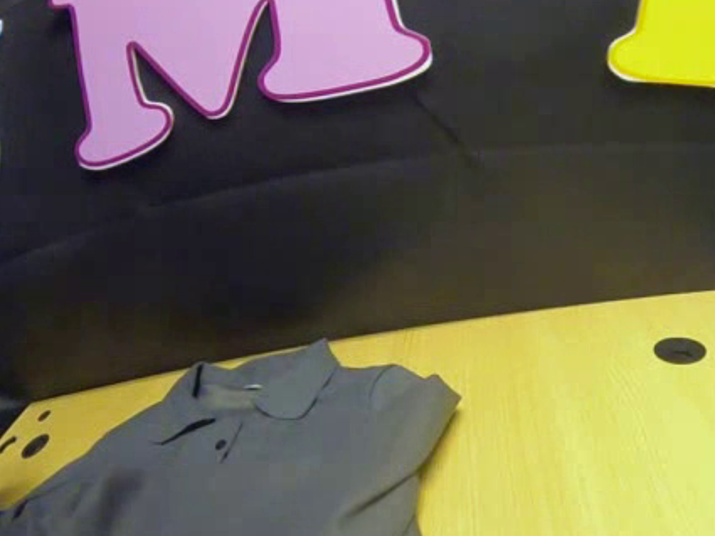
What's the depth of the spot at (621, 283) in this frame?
About 22.7 inches.
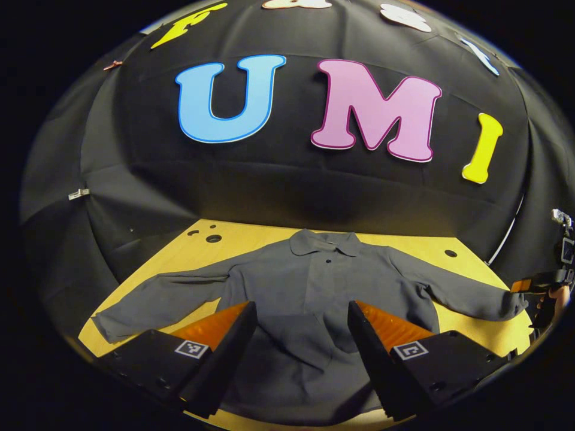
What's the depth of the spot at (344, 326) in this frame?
About 10.1 inches.
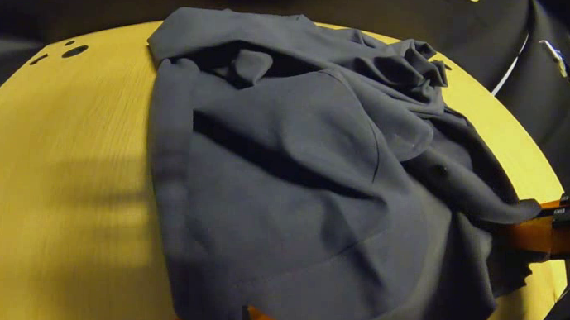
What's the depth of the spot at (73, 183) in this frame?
About 6.4 inches.
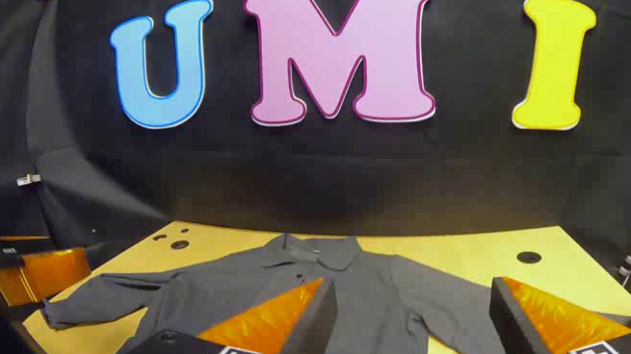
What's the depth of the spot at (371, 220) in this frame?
About 27.3 inches.
